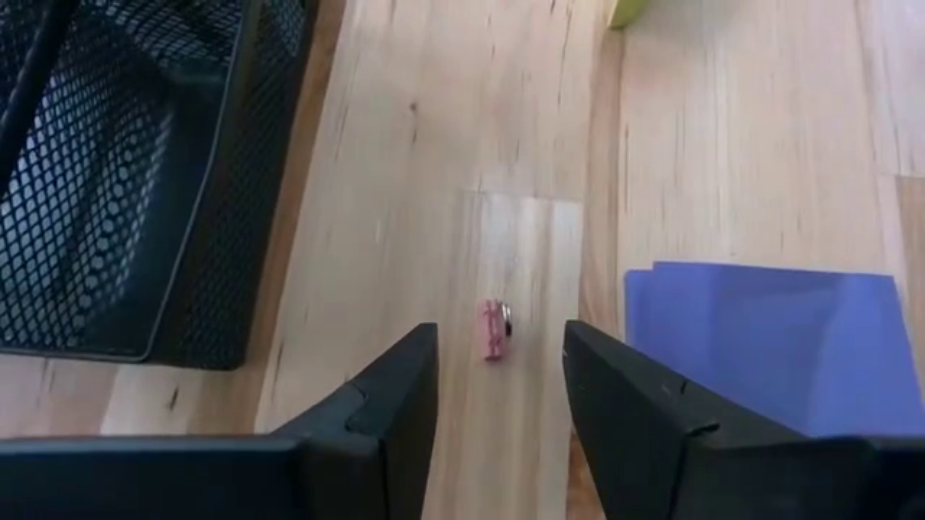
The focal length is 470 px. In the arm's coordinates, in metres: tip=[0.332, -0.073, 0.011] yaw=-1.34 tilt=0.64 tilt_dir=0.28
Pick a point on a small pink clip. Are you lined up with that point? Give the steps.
Small pink clip: pixel (493, 331)
Going straight down, the gripper lands at: (505, 355)
Gap right in the image ~ -0.003 m
Gap up in the image ~ 0.007 m
Image right, in the arm's axes = (cos(yaw), sin(yaw)) = (cos(-1.34), sin(-1.34)) = (0.229, -0.973)
Image up, in the arm's axes = (-sin(yaw), cos(yaw)) = (0.973, 0.229)
Move = gap right * image right + gap up * image up = -0.003 * (0.229, -0.973) + 0.007 * (0.973, 0.229) = (0.006, 0.005) m
New position = tip + move = (0.332, -0.073) + (0.006, 0.005) = (0.338, -0.068) m
Length of the move = sqrt(0.006**2 + 0.005**2) = 0.008 m
Lined up (within 0.02 m)? 0.008 < 0.02, so yes
